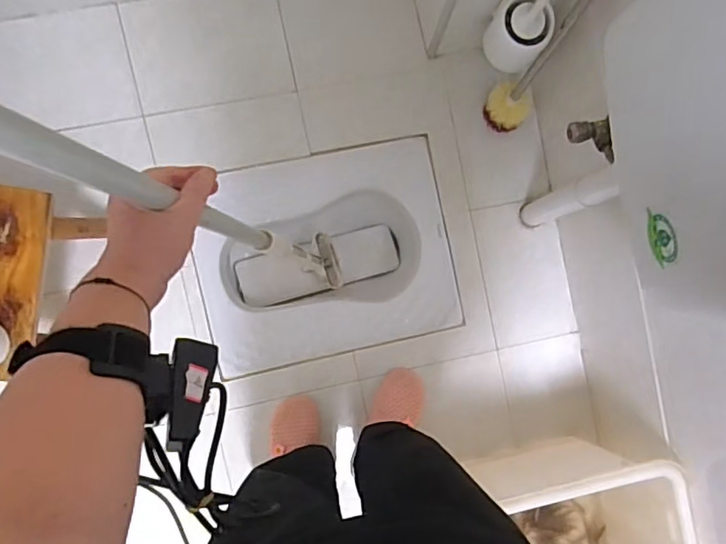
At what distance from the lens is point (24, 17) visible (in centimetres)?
116.8

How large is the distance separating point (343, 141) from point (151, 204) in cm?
82.9

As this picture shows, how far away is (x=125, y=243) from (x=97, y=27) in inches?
37.65

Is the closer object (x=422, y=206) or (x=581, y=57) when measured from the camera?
(x=581, y=57)

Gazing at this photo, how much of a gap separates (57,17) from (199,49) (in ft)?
0.874

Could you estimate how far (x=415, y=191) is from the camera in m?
1.222

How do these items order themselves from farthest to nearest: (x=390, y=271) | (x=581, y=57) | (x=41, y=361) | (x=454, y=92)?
1. (x=390, y=271)
2. (x=454, y=92)
3. (x=581, y=57)
4. (x=41, y=361)

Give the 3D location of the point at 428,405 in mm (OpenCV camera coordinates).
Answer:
(144, 291, 1211)

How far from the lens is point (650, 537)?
1012 mm

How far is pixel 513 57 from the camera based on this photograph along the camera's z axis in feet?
3.424

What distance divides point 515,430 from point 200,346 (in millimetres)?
1005

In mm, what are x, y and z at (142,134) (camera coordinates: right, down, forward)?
(-432, -268, 1184)

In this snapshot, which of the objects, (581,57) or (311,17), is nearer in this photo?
(581,57)

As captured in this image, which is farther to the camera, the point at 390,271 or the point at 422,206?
the point at 390,271

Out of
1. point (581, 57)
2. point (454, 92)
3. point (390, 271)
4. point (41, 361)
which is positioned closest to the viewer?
point (41, 361)

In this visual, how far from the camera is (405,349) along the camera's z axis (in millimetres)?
1213

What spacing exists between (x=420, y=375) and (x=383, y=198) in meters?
0.393

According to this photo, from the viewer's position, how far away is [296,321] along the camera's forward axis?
1.231 m

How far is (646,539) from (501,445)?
338 millimetres

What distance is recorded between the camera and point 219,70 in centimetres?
118.6

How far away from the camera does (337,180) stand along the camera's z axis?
1249 millimetres

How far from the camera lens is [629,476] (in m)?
0.857

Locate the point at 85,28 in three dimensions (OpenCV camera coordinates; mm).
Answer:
(-528, -465, 1174)
